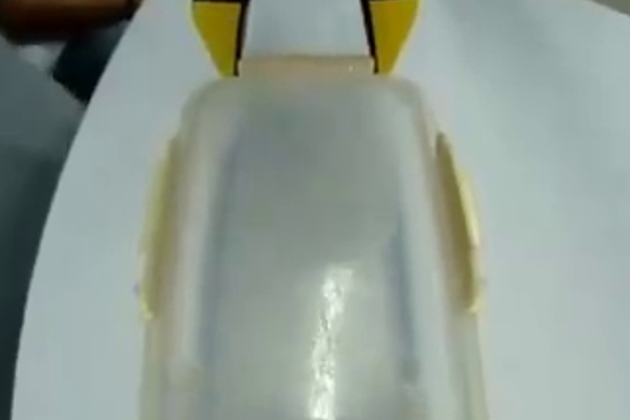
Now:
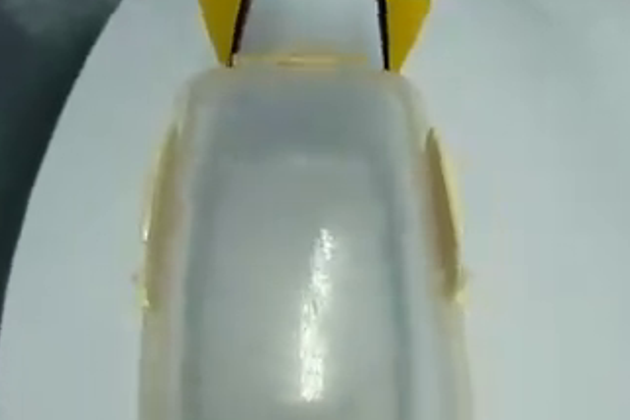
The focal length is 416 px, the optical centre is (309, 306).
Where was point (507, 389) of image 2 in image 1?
out of view
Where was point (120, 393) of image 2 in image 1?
out of view
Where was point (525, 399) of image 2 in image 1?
out of view
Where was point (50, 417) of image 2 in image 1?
out of view
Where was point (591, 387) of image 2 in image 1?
out of view
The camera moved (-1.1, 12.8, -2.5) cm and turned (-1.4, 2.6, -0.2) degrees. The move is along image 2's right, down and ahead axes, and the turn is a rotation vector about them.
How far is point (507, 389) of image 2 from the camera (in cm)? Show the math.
In image 1: out of view, so can't triangulate
Depth ≈ 20.1 cm
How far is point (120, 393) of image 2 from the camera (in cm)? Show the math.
In image 1: out of view, so can't triangulate
Depth ≈ 19.6 cm
